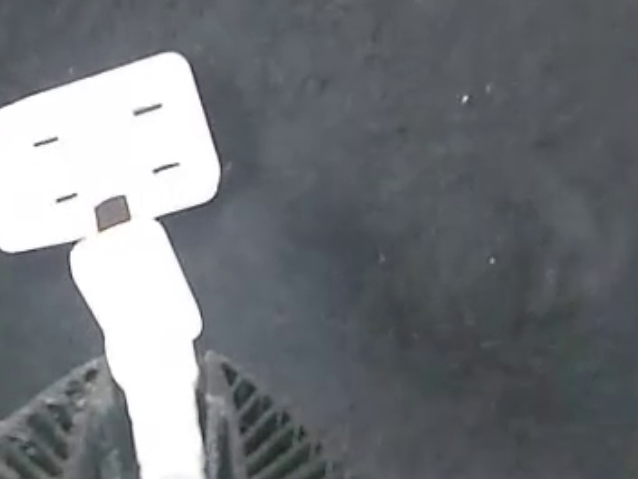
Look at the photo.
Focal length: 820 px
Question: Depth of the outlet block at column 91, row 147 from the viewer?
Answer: From the viewpoint of this photo, the outlet block at column 91, row 147 is 15.9 centimeters away.

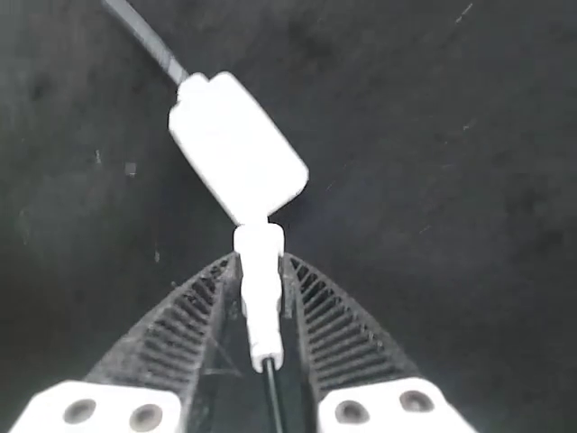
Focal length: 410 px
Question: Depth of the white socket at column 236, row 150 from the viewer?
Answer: From the viewpoint of this photo, the white socket at column 236, row 150 is 14.3 centimeters away.

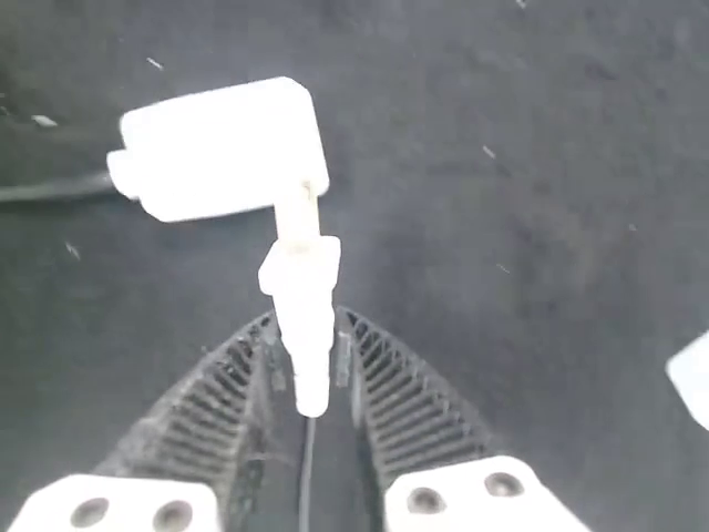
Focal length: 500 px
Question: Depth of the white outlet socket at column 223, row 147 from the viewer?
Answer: From the viewpoint of this photo, the white outlet socket at column 223, row 147 is 13.4 centimeters away.

